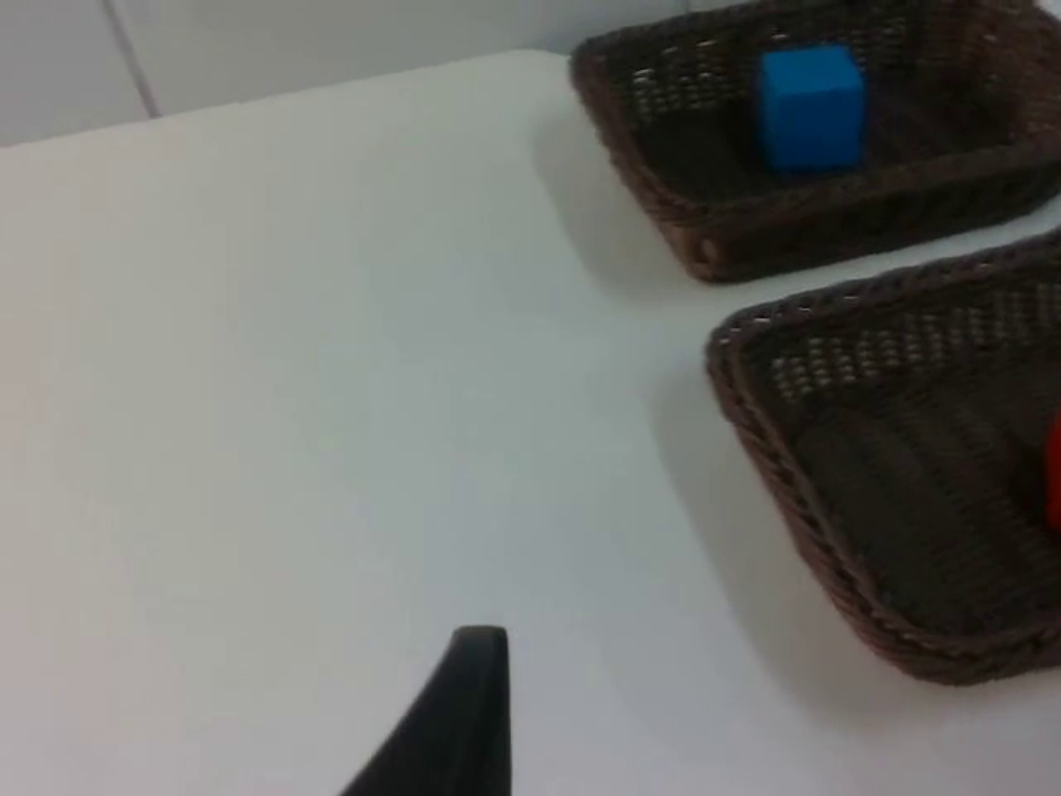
Prompt: Checking: how far is the blue cube at 813,90 from my camera right now?
[A] 57 cm [B] 99 cm
Response: A

Prompt: will need to grip the blue cube at 813,90, how wide is it
[A] 9 cm [B] 6 cm [C] 4 cm
Response: B

Prompt: Taking depth into account, what's the distance between the wicker basket at 892,398 and the blue cube at 813,90?
[A] 19 cm [B] 38 cm [C] 5 cm [D] 9 cm
Response: A

